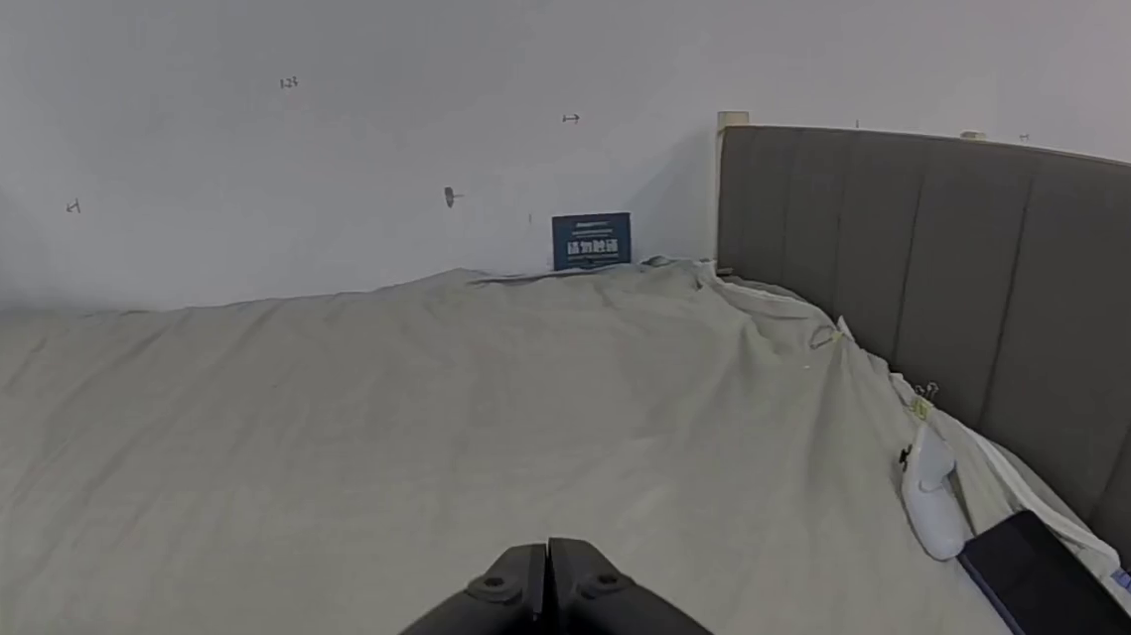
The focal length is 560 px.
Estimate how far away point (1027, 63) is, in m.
1.27
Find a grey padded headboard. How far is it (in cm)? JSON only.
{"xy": [1017, 246], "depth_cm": 40.1}
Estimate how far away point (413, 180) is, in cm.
116.9
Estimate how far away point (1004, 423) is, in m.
0.42
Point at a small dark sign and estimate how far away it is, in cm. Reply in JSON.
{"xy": [593, 240], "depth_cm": 126.2}
